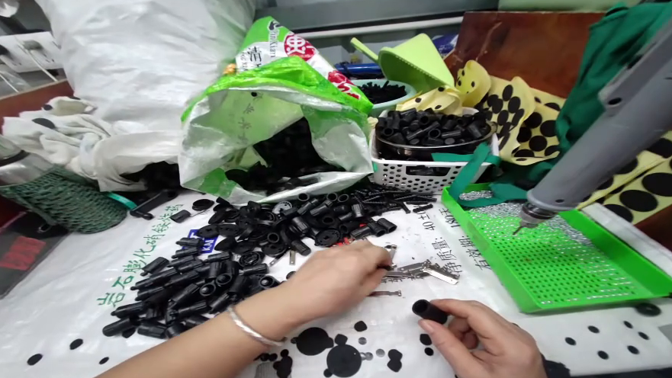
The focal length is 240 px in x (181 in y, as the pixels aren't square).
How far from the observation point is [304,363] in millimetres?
199

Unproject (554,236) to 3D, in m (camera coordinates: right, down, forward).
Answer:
(0.296, 0.086, 0.305)

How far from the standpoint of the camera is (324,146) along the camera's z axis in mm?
390

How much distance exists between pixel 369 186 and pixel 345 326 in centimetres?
27.1

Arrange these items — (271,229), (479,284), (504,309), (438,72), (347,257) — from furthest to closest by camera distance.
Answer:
(438,72)
(271,229)
(479,284)
(504,309)
(347,257)

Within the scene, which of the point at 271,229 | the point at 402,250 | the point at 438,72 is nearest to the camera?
the point at 402,250

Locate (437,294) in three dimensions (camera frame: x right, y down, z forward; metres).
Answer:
(0.120, 0.165, 0.253)

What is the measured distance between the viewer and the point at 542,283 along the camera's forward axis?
247 mm

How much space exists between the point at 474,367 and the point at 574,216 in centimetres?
30.9

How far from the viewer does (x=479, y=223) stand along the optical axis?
0.340m

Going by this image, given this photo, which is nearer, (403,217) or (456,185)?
(456,185)

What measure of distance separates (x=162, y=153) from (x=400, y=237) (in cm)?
42.3

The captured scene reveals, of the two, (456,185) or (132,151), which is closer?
(456,185)

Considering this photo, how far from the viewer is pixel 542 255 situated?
280 millimetres

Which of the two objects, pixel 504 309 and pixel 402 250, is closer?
pixel 504 309

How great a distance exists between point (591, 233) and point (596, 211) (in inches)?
1.76

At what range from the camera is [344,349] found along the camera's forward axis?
207 millimetres

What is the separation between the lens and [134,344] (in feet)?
0.782

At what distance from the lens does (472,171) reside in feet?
1.099

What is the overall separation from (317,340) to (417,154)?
411mm

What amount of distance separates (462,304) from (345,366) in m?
0.138

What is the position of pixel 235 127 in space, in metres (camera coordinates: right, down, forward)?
(-0.129, -0.101, 0.330)

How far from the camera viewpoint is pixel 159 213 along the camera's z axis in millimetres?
458
